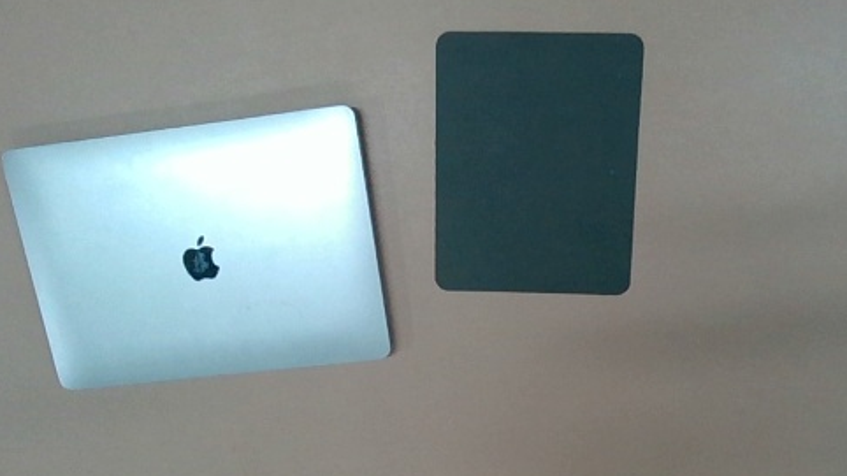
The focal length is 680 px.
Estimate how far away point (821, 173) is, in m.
0.550
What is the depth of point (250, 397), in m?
0.613
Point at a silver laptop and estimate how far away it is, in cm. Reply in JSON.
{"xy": [201, 250], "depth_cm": 57.9}
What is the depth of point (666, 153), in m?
0.552
